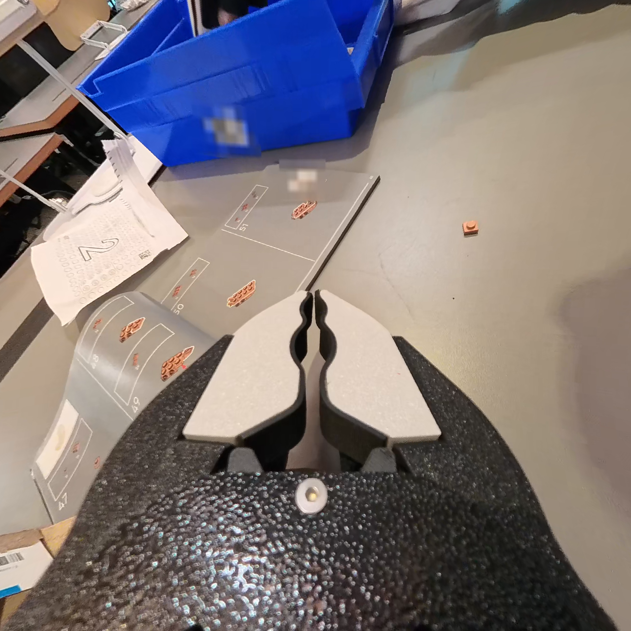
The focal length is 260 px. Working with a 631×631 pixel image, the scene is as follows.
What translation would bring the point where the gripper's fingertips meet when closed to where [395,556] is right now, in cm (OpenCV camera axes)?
(1.3, 4.9, -10.1)

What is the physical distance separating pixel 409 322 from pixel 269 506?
0.437 feet

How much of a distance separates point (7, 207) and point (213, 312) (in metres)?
1.993

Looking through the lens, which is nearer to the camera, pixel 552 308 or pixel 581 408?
pixel 581 408

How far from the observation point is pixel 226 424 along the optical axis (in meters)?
0.065

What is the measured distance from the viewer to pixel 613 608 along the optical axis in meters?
0.092

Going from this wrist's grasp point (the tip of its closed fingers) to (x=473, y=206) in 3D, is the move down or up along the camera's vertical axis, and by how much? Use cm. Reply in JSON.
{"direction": "up", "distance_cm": 6.3}

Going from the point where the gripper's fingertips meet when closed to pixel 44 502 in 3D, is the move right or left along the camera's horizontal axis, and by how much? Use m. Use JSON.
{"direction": "left", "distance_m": 0.194}

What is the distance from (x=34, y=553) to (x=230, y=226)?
0.867 feet

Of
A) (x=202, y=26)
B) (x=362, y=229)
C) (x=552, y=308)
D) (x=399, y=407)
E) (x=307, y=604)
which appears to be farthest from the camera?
(x=202, y=26)

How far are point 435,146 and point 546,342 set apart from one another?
173 mm

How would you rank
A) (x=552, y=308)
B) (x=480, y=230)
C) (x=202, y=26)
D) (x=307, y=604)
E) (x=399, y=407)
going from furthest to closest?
(x=202, y=26) > (x=480, y=230) > (x=552, y=308) > (x=399, y=407) > (x=307, y=604)

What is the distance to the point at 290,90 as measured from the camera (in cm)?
22.7

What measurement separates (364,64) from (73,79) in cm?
185.3

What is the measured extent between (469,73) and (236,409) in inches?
13.35

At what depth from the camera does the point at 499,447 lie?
61 millimetres

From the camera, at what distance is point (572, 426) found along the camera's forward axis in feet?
0.381

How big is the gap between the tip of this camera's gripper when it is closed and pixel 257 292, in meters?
0.077

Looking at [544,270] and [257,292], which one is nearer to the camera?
[544,270]

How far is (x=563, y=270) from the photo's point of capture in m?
0.144

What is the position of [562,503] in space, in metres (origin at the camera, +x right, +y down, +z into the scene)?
(0.100, 0.076, 0.107)

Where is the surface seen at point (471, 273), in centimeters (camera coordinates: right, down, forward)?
(9.5, -2.6, 16.1)

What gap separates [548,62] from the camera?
0.214 meters

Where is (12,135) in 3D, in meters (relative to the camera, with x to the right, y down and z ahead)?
(-1.594, -0.948, 1.395)

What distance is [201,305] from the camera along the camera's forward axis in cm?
21.8

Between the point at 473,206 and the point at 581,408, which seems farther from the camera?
the point at 473,206

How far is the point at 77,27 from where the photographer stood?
4.100 ft
